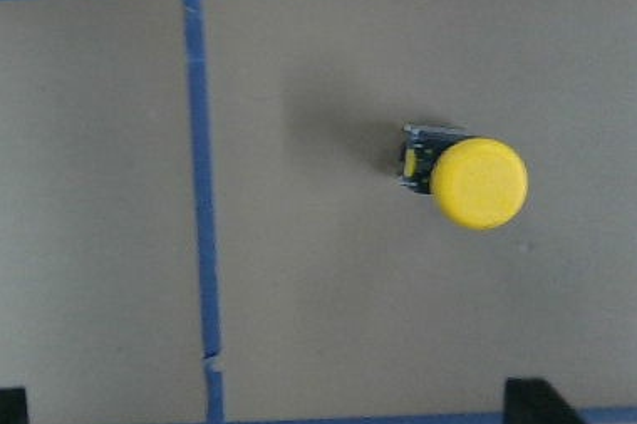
How wide is the yellow cap at x=480, y=176, so I know how far to open the claw in centimetres? 3.8 cm or so.
